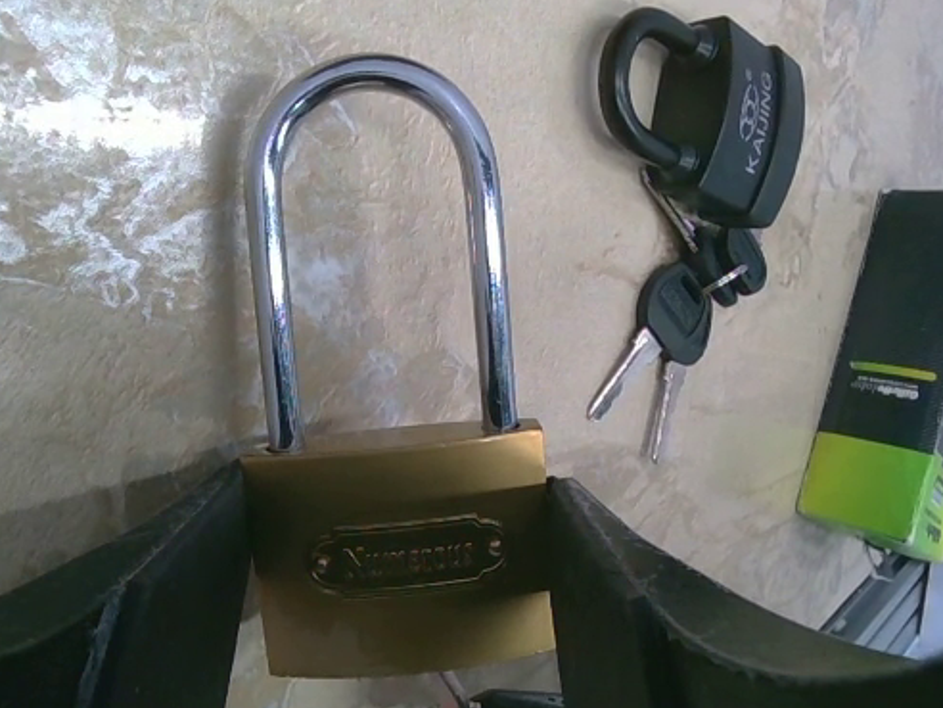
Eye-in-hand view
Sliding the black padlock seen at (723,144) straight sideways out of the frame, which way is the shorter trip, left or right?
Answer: Right
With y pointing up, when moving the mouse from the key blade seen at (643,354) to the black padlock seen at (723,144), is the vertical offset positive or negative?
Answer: Positive
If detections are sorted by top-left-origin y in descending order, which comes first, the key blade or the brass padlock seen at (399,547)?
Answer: The brass padlock
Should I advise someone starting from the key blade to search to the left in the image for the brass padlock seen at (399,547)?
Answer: Yes
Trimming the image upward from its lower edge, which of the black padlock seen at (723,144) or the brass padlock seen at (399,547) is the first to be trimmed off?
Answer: The brass padlock
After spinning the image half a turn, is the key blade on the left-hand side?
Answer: Yes
